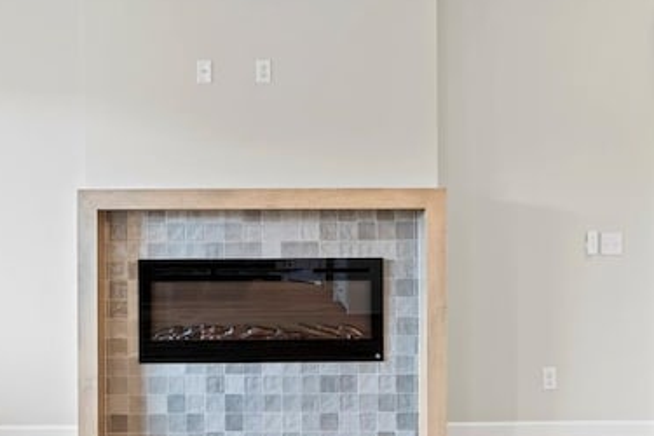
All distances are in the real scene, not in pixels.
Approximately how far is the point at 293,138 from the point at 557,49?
1450 mm

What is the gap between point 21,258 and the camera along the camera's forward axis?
361 cm

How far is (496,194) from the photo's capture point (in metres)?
3.86

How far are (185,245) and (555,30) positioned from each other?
2168mm

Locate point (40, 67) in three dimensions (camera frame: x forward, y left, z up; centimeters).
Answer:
(361, 143, 76)

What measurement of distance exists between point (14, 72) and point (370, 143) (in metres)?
1.81

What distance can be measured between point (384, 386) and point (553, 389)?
0.93 metres

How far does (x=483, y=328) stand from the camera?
12.7ft

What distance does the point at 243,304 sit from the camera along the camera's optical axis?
358 cm

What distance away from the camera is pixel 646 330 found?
3.95m

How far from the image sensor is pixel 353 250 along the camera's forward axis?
3.59 meters

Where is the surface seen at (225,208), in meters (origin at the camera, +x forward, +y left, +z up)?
(3.41, 0.47, 0.04)

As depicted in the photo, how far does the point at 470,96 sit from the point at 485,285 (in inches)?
37.9

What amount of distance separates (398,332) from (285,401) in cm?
64

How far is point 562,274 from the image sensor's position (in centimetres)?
390

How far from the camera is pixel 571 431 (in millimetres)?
3888

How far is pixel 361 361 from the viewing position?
141 inches

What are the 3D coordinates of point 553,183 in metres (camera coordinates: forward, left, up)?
(3.89, -1.15, 0.17)
